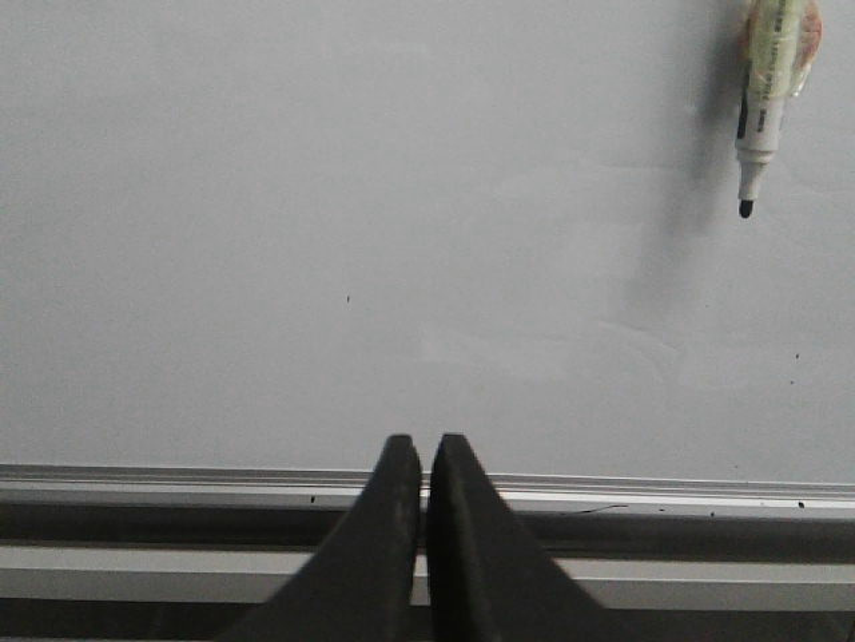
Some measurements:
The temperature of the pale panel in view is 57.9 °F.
How far apart sideways are the gripper tips and the marker @ x=764, y=115, and in what direction? (Unit: cm) No need to be exact. Write numbers in words. Answer: twelve centimetres right
how far till the fingertips are even with the marker @ x=764, y=115
(Unit: cm) No need to be exact. Write numbers in words. Answer: fifteen centimetres
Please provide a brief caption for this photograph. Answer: Marker against a pale panel above metal rails
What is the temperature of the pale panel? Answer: 57.9 °F
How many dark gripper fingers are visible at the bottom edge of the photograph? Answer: Two dark gripper fingers are visible.
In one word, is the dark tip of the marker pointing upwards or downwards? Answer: Downwards
